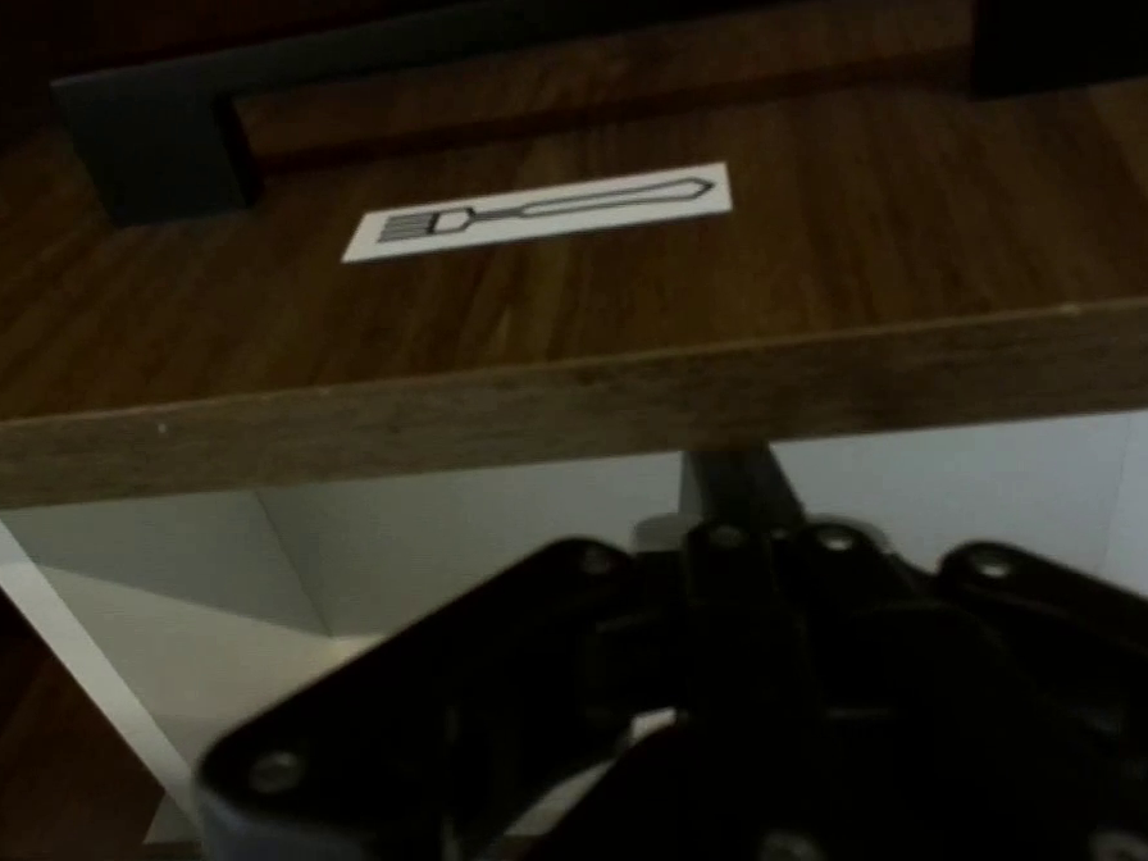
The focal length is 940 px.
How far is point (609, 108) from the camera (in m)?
0.21
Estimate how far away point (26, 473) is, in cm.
16.0
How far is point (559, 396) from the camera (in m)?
0.14
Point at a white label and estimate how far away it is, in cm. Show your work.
Location: (678, 192)
Edge pixels: (351, 239), (729, 187)
Apparent span = sqrt((729 - 351)^2 + (239 - 187)^2) = 382 px
Actual span ≈ 7.3 cm
Distance = focal length * actual span / apparent span = 940 * 7.3 / 382 = 18.0 cm
